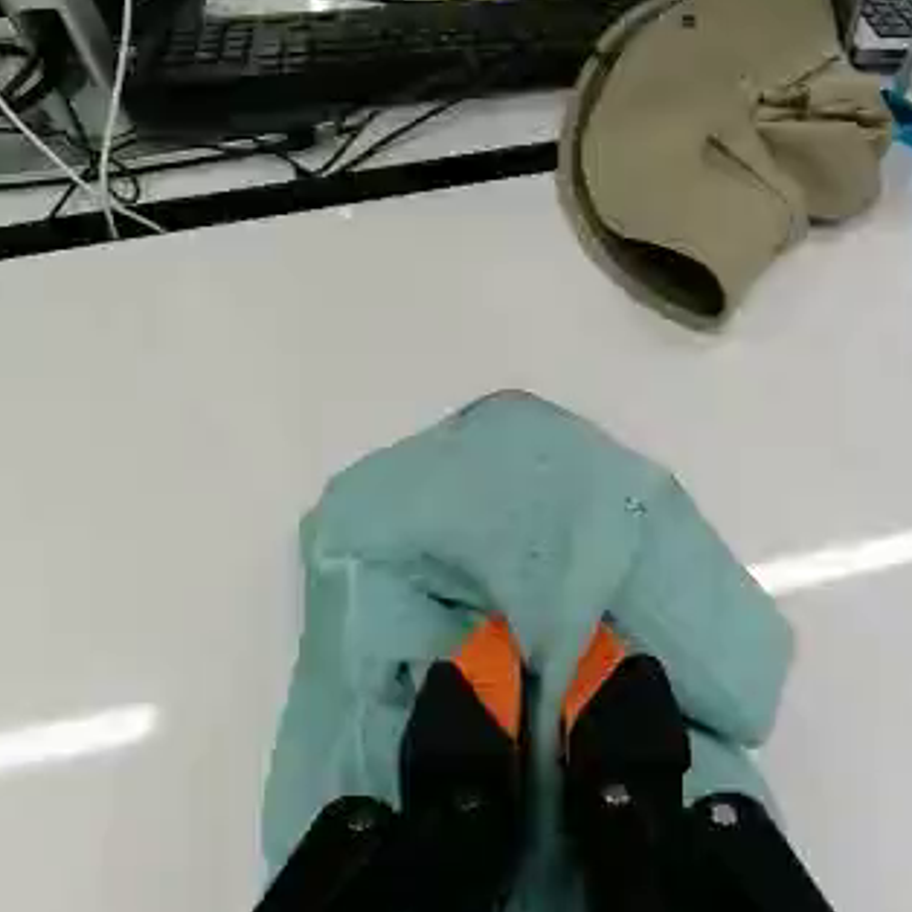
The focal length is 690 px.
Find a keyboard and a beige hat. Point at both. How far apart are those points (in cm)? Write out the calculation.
Keyboard: pixel (259, 71), depth ≈ 46.5 cm
Beige hat: pixel (724, 129), depth ≈ 43.2 cm
Gap in the image plane ≈ 31.0 cm
Depth gap = 46.5 - 43.2 = 3.3 cm
Distance = √(gap in the image plane² + depth gap²) = √(31.0² + 3.3²) = 31.2 cm
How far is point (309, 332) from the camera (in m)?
0.385
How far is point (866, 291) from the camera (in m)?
0.403
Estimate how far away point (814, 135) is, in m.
0.410
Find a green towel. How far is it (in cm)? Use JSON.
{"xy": [512, 509], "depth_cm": 16.1}
